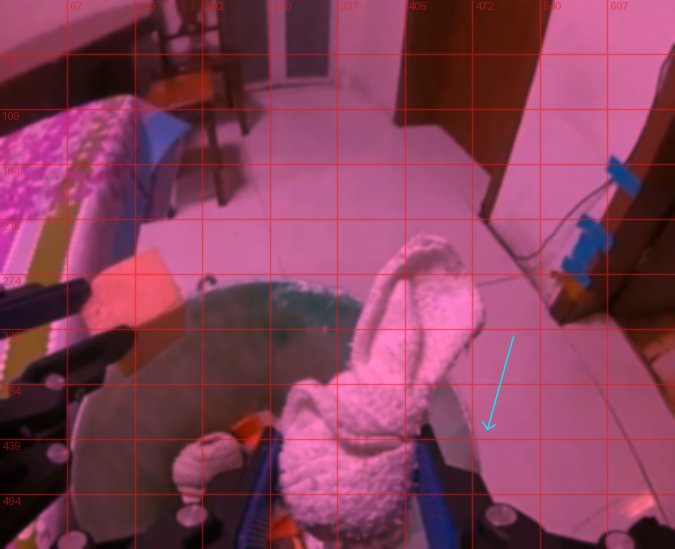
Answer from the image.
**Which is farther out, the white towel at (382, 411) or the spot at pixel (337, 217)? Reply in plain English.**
The spot at pixel (337, 217) is the more distant one.

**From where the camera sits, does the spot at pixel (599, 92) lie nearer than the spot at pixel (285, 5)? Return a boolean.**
true

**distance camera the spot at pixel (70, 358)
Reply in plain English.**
Depth: 12.5 cm.

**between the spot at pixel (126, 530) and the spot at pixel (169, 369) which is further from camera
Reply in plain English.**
Probably the spot at pixel (169, 369).

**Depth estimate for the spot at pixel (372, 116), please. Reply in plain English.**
218.0 cm or so.

